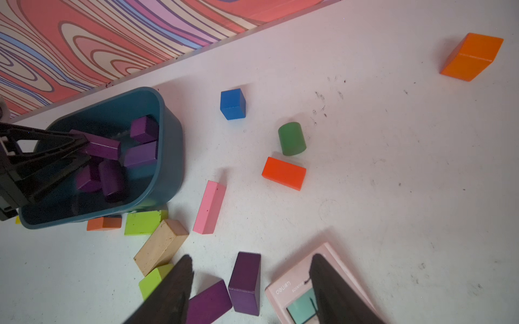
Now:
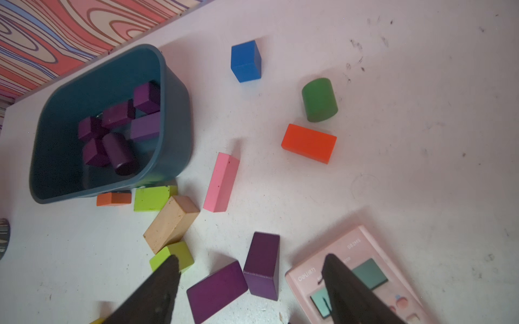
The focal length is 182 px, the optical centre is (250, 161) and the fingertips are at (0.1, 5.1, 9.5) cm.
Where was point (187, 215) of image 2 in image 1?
[177, 238]
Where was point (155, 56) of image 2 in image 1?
[155, 97]
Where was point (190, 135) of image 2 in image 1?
[182, 164]
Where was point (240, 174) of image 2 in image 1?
[226, 199]
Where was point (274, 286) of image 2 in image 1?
[256, 301]
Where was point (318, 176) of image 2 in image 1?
[292, 201]
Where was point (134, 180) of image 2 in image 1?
[132, 204]
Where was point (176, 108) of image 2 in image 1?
[171, 141]
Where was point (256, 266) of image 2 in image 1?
[240, 283]
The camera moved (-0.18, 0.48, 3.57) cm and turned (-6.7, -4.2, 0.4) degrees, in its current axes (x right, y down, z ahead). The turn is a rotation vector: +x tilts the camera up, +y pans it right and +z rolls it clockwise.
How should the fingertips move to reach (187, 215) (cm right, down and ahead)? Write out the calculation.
In image 1: (177, 238)
Lens distortion: small
Without the rotation = (177, 238) rotated by (6.7, 4.2, -0.4) degrees = (195, 213)
Shift in x = 195 - 187 = 8 px, too small to triangulate
Estimated depth ~ 21.2 cm
Right of the camera ~ -7.3 cm
Down from the camera ~ 5.8 cm
From the fingertips = (right, down, depth) - fingertips = (-7.3, 5.8, 21.2) - (0.1, 5.1, 9.5) = (-7.4, 0.7, 11.7) cm
Would closing now pinch that exact spot? no
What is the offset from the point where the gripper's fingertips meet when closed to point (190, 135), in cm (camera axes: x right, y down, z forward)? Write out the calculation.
In image 1: (182, 164)
Lens distortion: small
Without the rotation = (182, 164) rotated by (6.7, 4.2, -0.4) degrees = (197, 143)
Shift in y = 143 - 135 = 8 px, too small to triangulate
Estimated depth ~ 24.8 cm
Right of the camera ~ -8.1 cm
Down from the camera ~ -3.3 cm
From the fingertips = (right, down, depth) - fingertips = (-8.1, -3.3, 24.8) - (0.1, 5.1, 9.5) = (-8.2, -8.4, 15.3) cm
Would closing now pinch that exact spot? no
